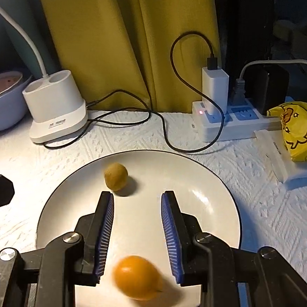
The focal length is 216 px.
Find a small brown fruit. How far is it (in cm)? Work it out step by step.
Pixel: (116, 176)
Opposite edges: (116, 163), (116, 191)
Span in the image = 191 − 163 = 28 px
True span ≈ 3.0 cm
Depth = focal length × true span ÷ span in the image = 216 × 3.0 ÷ 28 = 23.1 cm
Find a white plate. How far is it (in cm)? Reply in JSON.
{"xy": [213, 191], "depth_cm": 19.0}
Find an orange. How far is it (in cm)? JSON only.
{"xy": [138, 277], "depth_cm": 12.7}
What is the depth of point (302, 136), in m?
0.193
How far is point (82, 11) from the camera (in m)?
0.258
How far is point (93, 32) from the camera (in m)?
0.281
